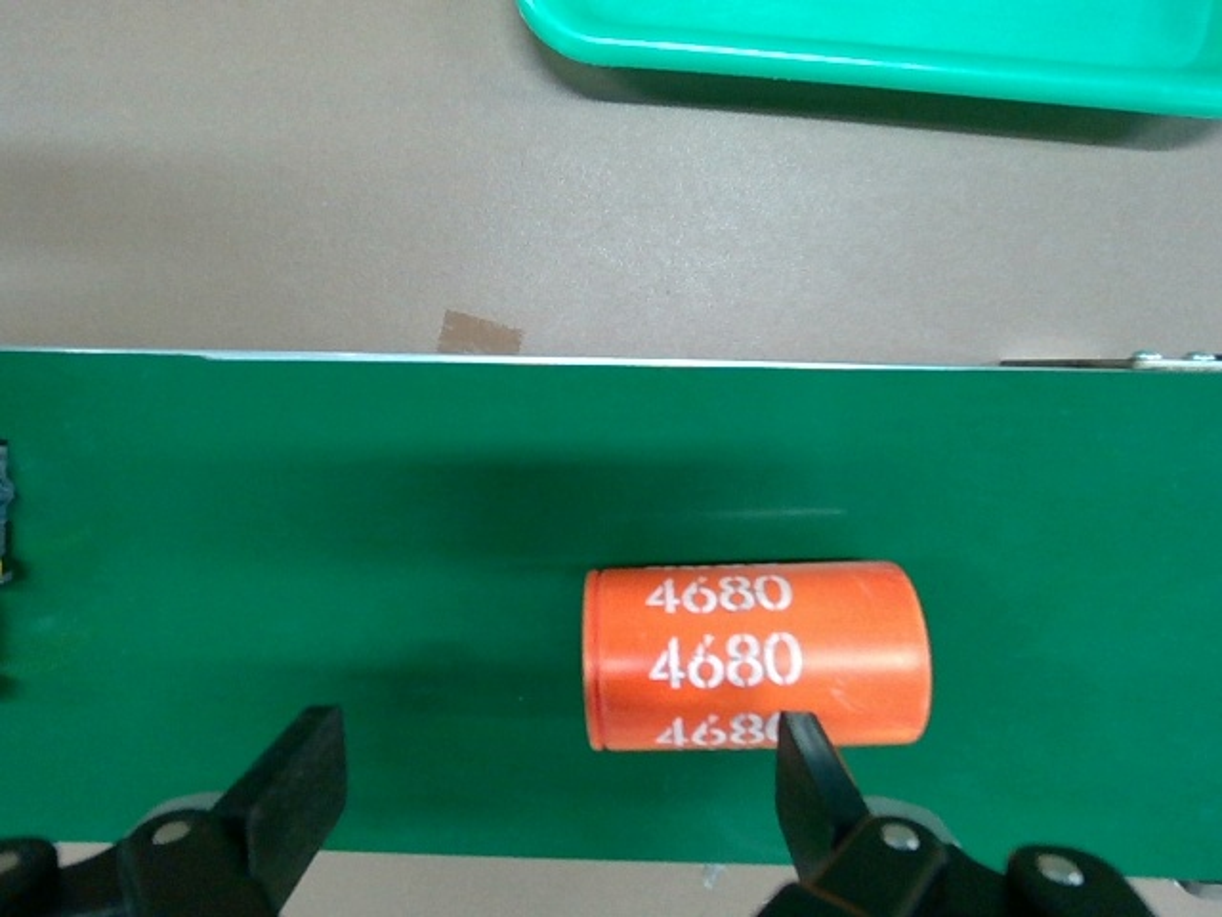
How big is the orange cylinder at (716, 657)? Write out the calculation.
Actual size ≈ 8.0 cm
Opposite edges: (583, 661), (928, 651)
Size in the image = √((928 - 583)² + (661 - 651)²) = 345 px
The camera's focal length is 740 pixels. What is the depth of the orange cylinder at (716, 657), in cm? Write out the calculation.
Distance from the camera = focal length × actual size / size in the image = 740 × 8.0 / 345 = 17.2 cm
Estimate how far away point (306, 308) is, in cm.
27.0
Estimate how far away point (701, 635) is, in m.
0.172
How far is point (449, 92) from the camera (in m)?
0.258
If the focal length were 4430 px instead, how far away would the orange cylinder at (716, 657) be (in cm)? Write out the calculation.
Distance from the camera = focal length × actual size / size in the image = 4430 × 8.0 / 345 = 102.7 cm
